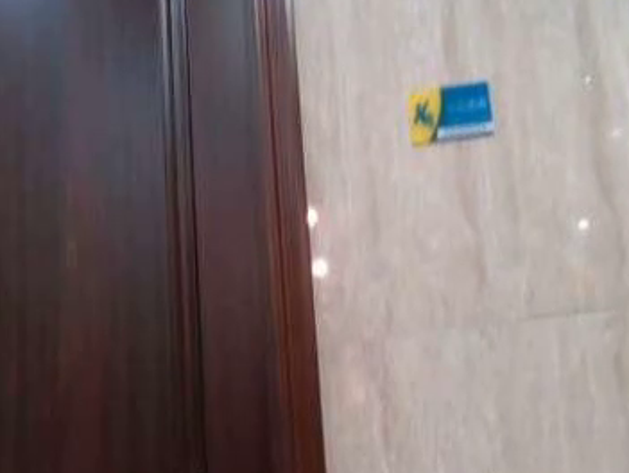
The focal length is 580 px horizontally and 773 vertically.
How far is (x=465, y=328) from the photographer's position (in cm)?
79.3

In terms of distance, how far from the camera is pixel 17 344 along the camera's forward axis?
0.915 m

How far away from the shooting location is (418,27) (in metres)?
0.886

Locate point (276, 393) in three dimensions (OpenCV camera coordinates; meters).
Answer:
(-0.048, 0.160, 0.780)

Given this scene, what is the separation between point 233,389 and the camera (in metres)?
0.884

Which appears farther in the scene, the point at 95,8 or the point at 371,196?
the point at 95,8

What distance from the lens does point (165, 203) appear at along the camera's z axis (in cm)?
94.9

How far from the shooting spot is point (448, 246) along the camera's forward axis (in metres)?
0.817

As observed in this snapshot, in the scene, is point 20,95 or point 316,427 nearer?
point 316,427

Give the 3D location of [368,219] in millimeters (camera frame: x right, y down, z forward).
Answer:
(79, -17, 831)

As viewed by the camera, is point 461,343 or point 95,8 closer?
point 461,343

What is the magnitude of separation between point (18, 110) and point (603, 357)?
953 millimetres

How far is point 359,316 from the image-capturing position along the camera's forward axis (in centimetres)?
80.3

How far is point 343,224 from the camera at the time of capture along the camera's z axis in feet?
2.725

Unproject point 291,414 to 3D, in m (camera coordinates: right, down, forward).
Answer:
(-0.029, 0.179, 0.766)

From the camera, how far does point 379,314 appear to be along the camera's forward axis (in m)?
0.802

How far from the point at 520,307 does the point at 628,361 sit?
5.97 inches

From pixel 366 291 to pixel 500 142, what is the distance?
0.830 feet

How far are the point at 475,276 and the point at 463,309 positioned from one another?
1.53 inches

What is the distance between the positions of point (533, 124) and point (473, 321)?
0.234m

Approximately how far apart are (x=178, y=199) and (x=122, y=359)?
8.24 inches
